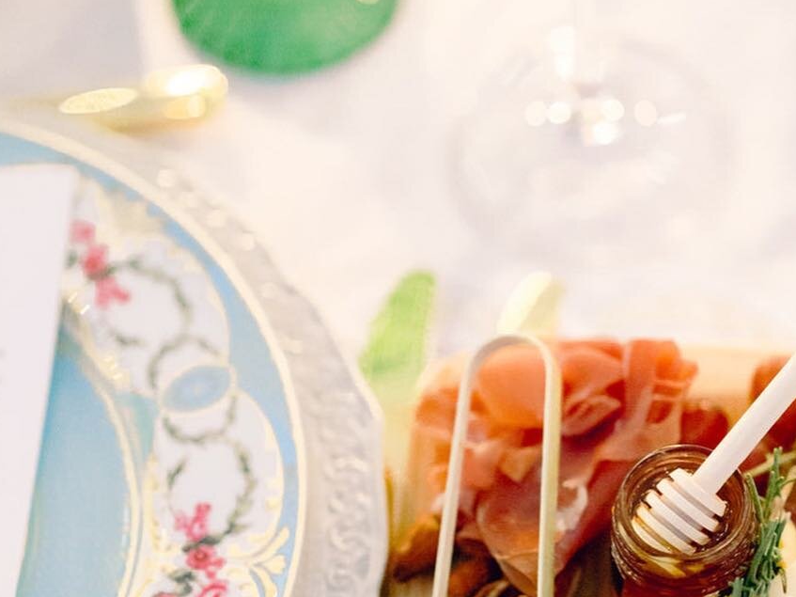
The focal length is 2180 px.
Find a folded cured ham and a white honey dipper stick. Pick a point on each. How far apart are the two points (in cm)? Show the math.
Folded cured ham: at (591, 442), depth ≈ 56.1 cm
White honey dipper stick: at (702, 486), depth ≈ 51.2 cm
Offset in the image plane ≈ 2.8 cm
Depth offset = 56.1 - 51.2 = 4.9 cm
Total distance = sqrt(offset in the image plane^2 + depth offset^2) = sqrt(2.8^2 + 4.9^2) = 5.6 cm
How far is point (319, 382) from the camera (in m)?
0.576
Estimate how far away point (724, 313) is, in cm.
62.4
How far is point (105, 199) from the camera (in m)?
0.594
